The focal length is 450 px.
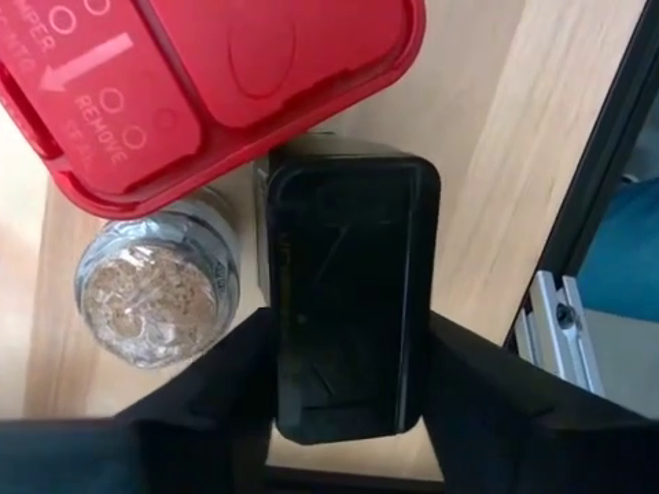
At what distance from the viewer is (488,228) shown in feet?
0.585

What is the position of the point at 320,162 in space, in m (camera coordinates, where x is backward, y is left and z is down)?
(-0.078, 0.002, -0.015)

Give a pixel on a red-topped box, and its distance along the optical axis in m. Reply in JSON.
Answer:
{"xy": [181, 83], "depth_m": 0.065}

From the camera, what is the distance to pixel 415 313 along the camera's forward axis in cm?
8.7

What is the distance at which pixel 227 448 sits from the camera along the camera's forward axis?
5.9cm

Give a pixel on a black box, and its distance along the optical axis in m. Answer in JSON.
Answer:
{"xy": [353, 297], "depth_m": 0.084}

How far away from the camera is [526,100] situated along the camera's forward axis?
0.544 feet

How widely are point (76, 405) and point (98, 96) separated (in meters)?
0.141

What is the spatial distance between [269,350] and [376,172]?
39 millimetres

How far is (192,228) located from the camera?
103mm

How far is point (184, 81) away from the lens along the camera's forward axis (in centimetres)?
6.5

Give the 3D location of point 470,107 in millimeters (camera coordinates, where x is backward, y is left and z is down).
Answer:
(-161, -49, -49)

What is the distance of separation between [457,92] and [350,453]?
0.154 metres

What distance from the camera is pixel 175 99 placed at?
0.064m

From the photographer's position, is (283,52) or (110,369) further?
(110,369)

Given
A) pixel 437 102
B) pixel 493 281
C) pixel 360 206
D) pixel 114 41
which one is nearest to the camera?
pixel 114 41

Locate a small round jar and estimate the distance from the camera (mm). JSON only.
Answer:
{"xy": [157, 291], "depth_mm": 91}

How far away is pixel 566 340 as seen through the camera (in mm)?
181

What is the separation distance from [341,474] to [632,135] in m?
0.183

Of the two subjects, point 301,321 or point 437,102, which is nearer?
point 301,321
